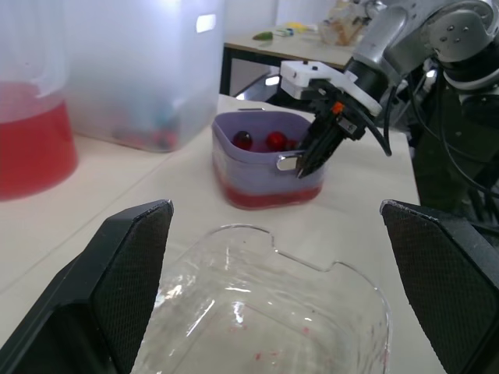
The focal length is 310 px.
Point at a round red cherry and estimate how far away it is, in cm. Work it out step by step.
Location: (276, 140)
Opposite edges: (266, 141), (286, 141)
Size in pixels = 286 - 266 = 20 px
Actual size ≈ 3.1 cm
Depth = focal length · actual size / size in pixels = 310 · 3.1 / 20 = 48.0 cm
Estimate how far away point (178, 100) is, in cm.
47.0
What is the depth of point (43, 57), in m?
0.328
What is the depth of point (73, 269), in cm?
6.0
